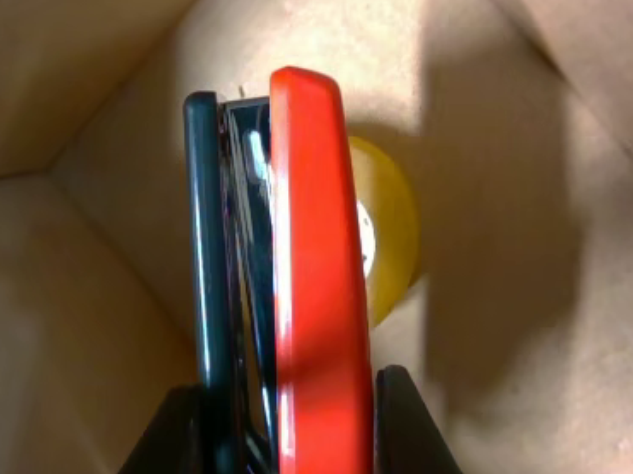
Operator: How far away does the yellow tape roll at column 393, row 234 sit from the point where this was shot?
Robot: 14.0 cm.
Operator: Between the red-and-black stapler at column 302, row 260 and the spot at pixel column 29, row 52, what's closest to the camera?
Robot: The red-and-black stapler at column 302, row 260.
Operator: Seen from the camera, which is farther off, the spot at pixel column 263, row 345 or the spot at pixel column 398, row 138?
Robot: The spot at pixel column 398, row 138.
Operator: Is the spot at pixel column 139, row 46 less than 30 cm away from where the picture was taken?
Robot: Yes.
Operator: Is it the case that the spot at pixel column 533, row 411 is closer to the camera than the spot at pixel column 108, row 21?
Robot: No.
